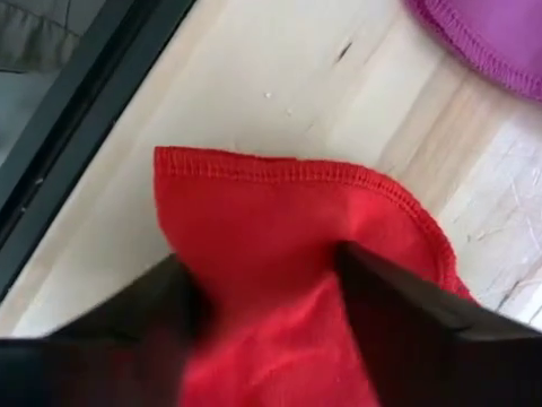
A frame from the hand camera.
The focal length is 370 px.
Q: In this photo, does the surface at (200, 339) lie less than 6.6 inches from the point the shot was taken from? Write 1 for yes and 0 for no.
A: 1
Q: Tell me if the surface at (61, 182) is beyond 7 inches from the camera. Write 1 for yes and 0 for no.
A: 0
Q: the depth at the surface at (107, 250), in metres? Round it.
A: roughly 0.10 metres
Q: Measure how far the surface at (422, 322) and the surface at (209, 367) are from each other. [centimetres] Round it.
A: roughly 6 centimetres
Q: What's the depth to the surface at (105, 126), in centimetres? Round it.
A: roughly 10 centimetres
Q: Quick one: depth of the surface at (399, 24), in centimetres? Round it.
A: roughly 11 centimetres
